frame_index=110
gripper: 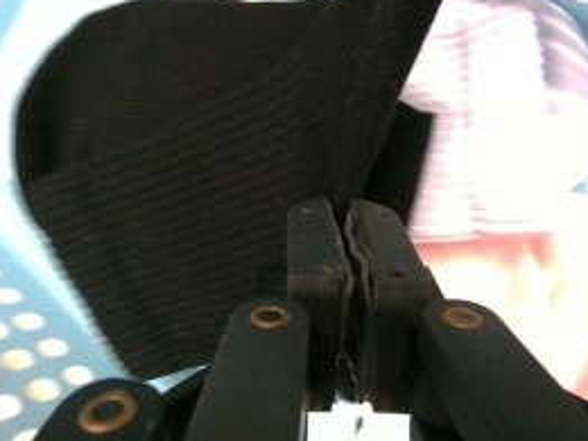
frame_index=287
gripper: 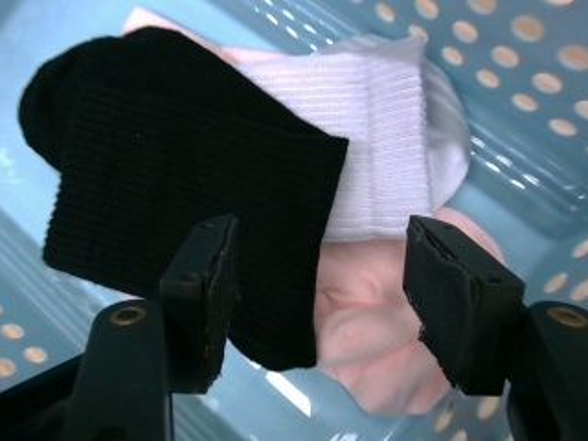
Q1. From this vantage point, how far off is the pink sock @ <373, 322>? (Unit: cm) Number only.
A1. 14.5

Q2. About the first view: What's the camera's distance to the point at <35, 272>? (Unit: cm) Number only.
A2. 22.7

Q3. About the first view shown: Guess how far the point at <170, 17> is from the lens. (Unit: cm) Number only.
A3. 20.3

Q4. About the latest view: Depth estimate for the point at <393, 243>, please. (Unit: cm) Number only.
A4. 15.0

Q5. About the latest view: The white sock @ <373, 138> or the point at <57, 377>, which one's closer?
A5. point at <57, 377>

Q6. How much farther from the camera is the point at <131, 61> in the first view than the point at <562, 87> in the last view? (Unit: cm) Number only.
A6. 8.1

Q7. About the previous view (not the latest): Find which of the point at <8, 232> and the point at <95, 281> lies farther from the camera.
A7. point at <8, 232>

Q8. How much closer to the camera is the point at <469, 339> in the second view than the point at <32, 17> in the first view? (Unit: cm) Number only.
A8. 16.7

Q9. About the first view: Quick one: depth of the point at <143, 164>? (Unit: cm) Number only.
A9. 18.2

